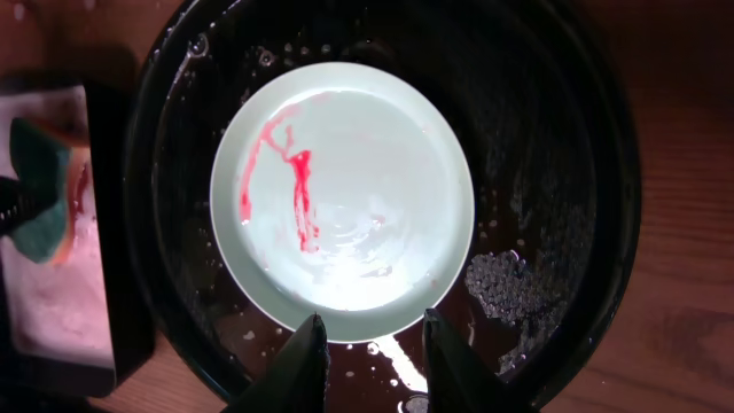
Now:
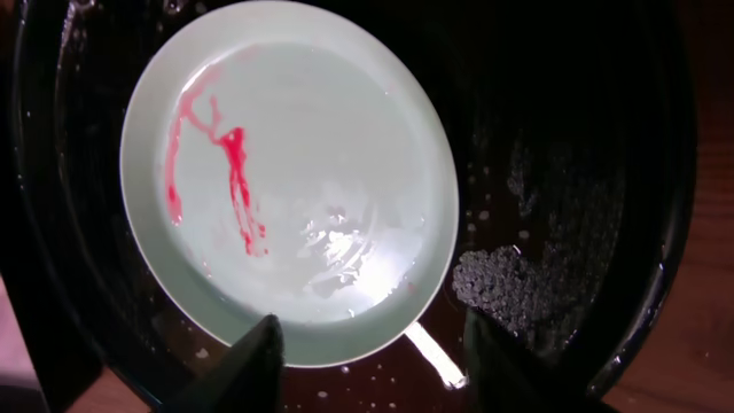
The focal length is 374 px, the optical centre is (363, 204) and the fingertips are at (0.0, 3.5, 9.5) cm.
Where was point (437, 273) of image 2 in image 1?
[453, 272]
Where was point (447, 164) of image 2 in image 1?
[466, 186]
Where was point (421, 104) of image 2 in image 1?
[448, 140]
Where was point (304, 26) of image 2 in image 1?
[365, 81]
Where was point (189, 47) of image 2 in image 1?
[278, 90]
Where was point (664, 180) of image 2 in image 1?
[622, 204]
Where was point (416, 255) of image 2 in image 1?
[438, 256]
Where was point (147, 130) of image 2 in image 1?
[233, 148]
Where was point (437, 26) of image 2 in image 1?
[462, 86]
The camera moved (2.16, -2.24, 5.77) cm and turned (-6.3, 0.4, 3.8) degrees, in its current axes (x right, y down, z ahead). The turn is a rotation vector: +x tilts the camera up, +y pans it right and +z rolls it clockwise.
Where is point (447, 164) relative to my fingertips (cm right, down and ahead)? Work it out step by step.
Same point in image 1: (466, 186)
Lens distortion: small
Without the rotation = (466, 186) rotated by (6.3, -0.4, -3.8) degrees = (462, 138)
Parallax in y = 138 - 164 = -26 px
Pixels from centre = 138 - 204 = -66 px
Depth = (focal length * move down - pixels from centre * move ahead) / parallax = (374 * (-2.24) - (-66) * 5.77) / (-26) = (-837.76 - (-380.82)) / (-26) = -456.94 / (-26) = 17.6 cm
Right of the camera = (x - centre x) * depth / focal length = (447 - 363) * 17.6 / 374 = 4.0 cm
Down from the camera = (y - centre y) * depth / focal length = (164 - 204) * 17.6 / 374 = -1.9 cm
From the fingertips = (right, down, depth) - fingertips = (4.0, -1.9, 17.6) - (0.0, 3.5, 9.5) = (4.0, -5.4, 8.1) cm
Between the fingers? no
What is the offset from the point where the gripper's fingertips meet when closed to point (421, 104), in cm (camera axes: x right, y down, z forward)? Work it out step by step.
Same point in image 1: (448, 140)
Lens distortion: small
Without the rotation = (448, 140) rotated by (6.3, -0.4, -3.8) degrees = (442, 91)
Parallax in x = 442 - 421 = 21 px
Pixels from centre = 442 - 363 = 79 px
Depth = (focal length * move right - pixels from centre * move ahead) / parallax = (374 * 2.16 - 79 * 5.77) / 21 = (807.84 - 455.83) / 21 = 352.01 / 21 = 16.8 cm
Right of the camera = (x - centre x) * depth / focal length = (421 - 363) * 16.8 / 374 = 2.6 cm
Down from the camera = (y - centre y) * depth / focal length = (104 - 204) * 16.8 / 374 = -4.5 cm
From the fingertips = (right, down, depth) - fingertips = (2.6, -4.5, 16.8) - (0.0, 3.5, 9.5) = (2.6, -8.0, 7.3) cm
Between the fingers? no
